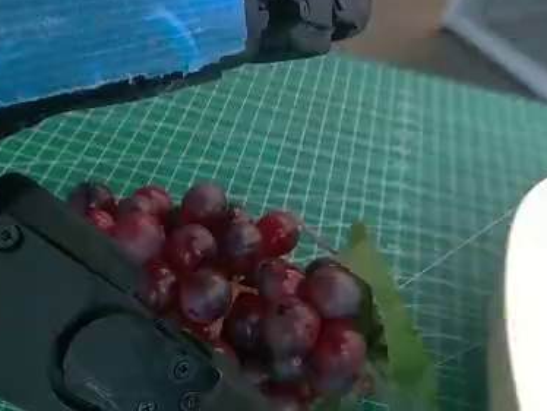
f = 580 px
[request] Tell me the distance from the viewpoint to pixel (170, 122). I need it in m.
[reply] 0.322 meters
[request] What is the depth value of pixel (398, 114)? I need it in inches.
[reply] 14.4 inches
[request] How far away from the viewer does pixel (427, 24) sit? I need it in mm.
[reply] 1952 millimeters
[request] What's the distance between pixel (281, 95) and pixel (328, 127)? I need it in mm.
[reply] 39 millimeters
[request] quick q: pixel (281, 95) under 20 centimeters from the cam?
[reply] no
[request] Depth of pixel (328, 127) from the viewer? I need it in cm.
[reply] 34.3 centimeters
